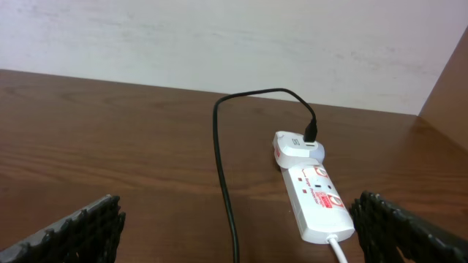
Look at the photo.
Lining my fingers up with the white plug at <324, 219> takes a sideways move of 11 cm right.
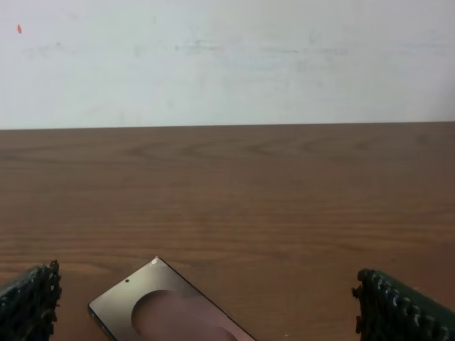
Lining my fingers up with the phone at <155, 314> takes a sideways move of 5 cm left.
